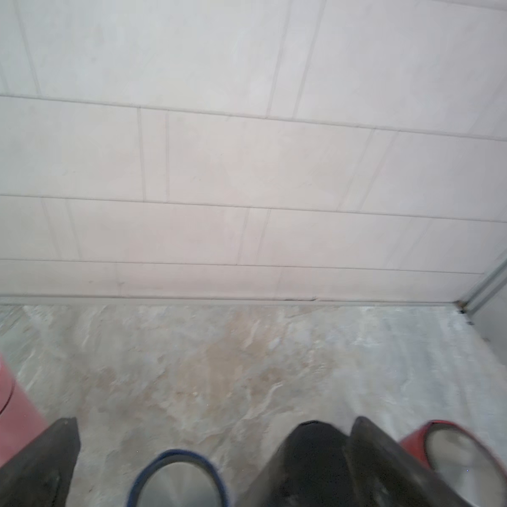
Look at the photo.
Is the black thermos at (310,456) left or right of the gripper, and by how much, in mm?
right by 67 mm
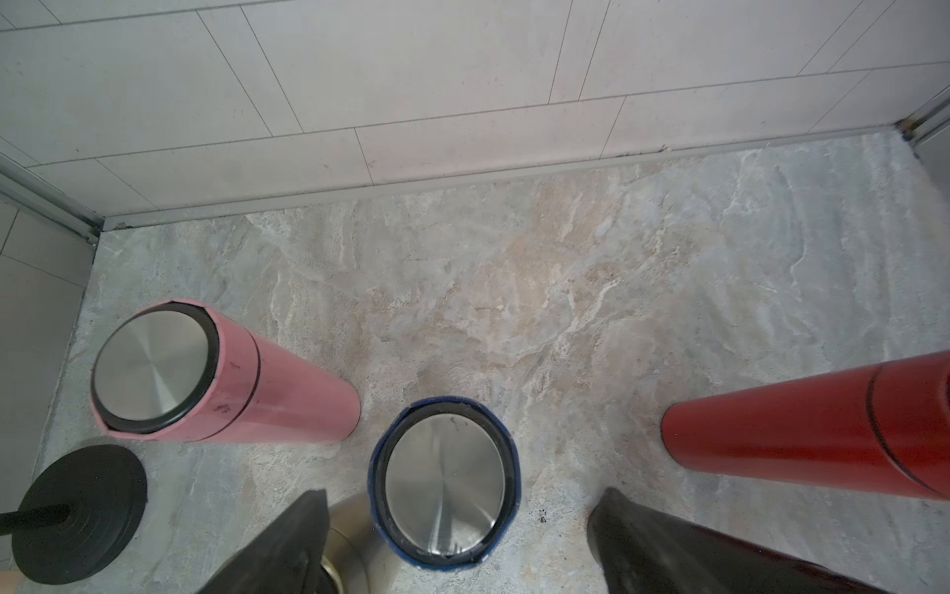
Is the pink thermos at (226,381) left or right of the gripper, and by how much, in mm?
left by 113 mm
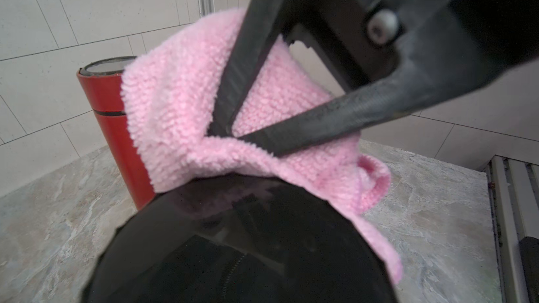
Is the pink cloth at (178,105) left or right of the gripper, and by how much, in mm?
left by 19 mm
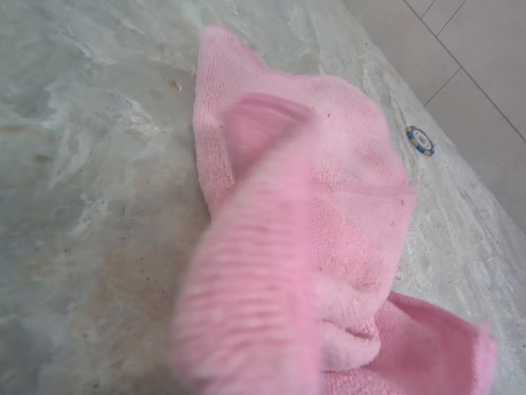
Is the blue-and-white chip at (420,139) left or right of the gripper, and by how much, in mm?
right by 158 mm
